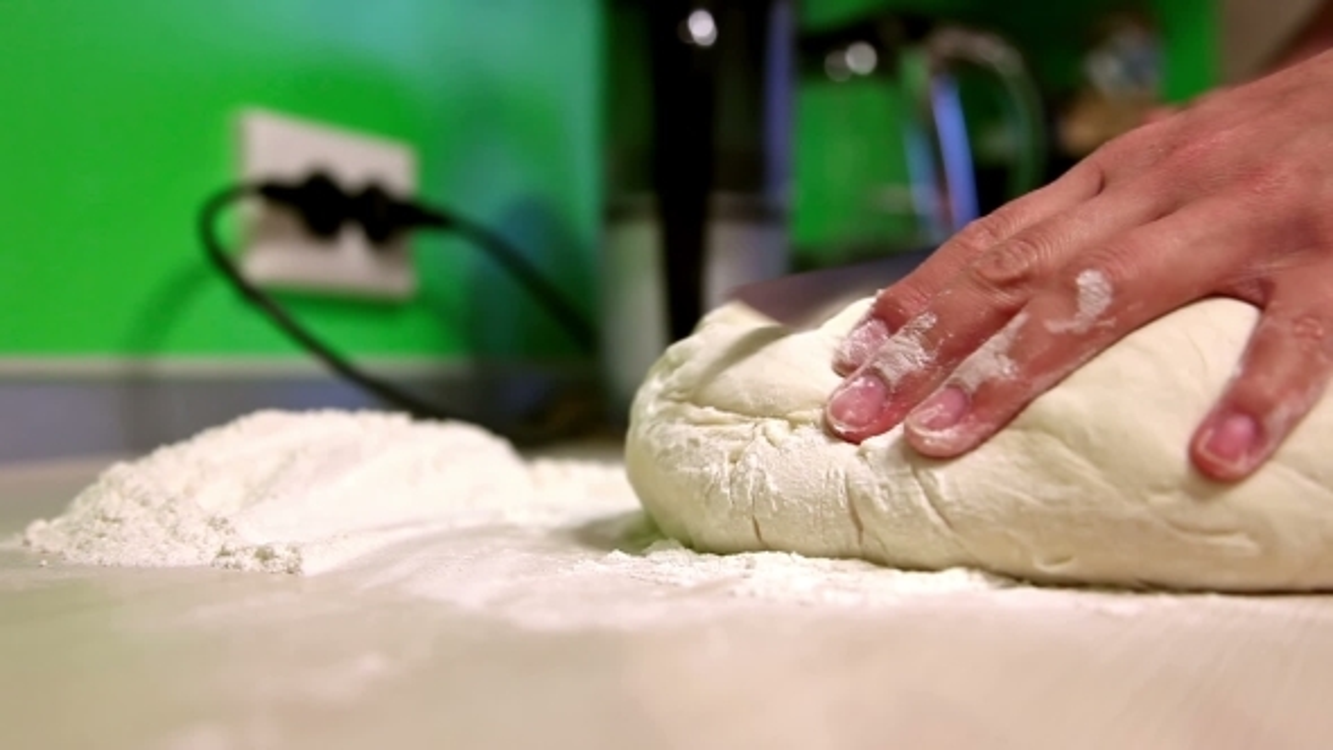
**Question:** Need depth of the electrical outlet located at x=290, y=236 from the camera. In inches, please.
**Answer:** The electrical outlet located at x=290, y=236 is at a depth of 34.4 in.

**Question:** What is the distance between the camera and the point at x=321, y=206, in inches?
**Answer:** From where the picture was taken, the point at x=321, y=206 is about 34.5 in away.

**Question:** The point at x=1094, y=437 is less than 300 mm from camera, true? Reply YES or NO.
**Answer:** NO

